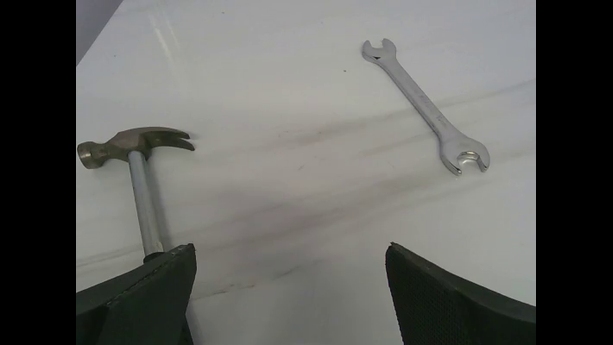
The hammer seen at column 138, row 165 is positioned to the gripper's left.
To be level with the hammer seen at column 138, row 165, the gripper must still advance 9.6 centimetres.
